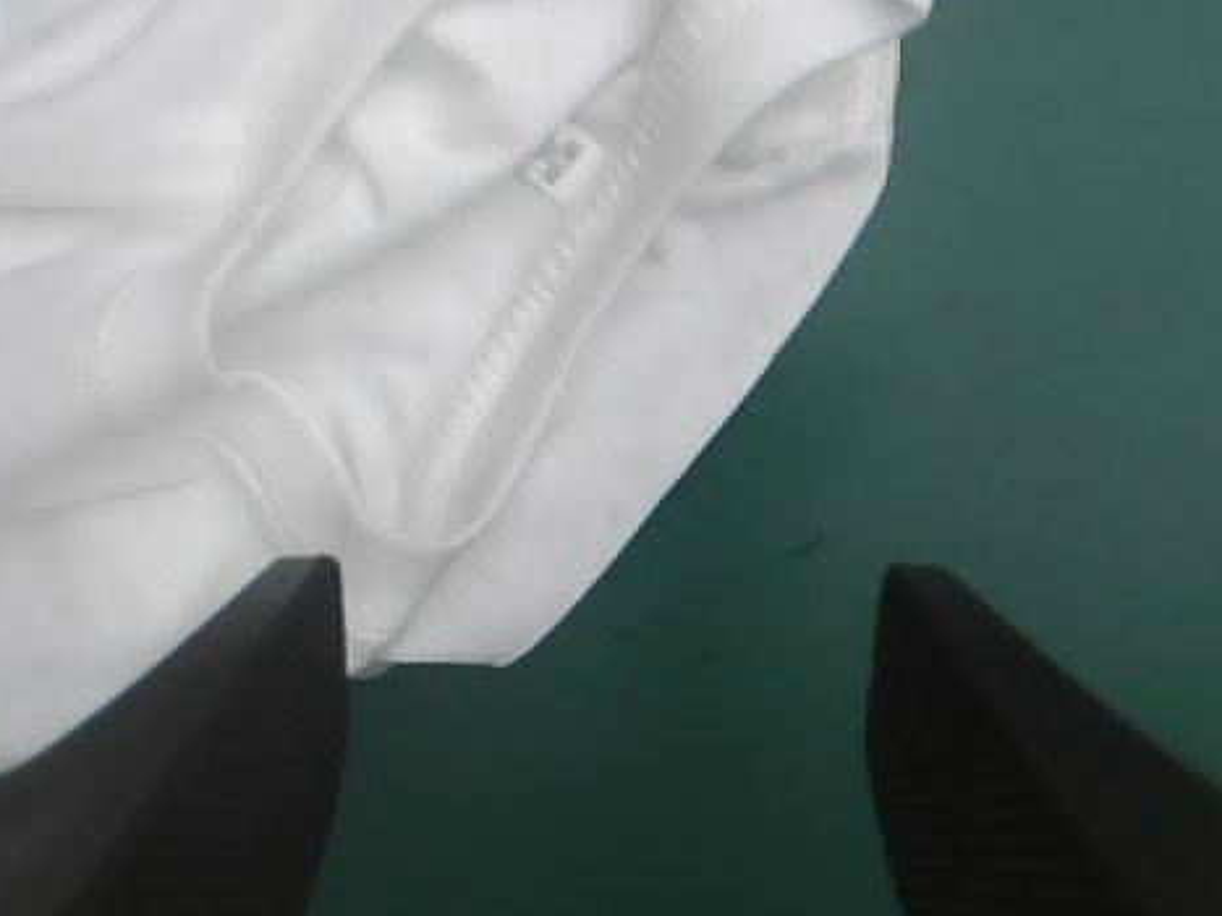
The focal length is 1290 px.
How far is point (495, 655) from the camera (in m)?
0.268
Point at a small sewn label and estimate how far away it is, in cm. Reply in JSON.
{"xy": [563, 163], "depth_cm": 26.4}
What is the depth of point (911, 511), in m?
0.272
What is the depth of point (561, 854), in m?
0.278
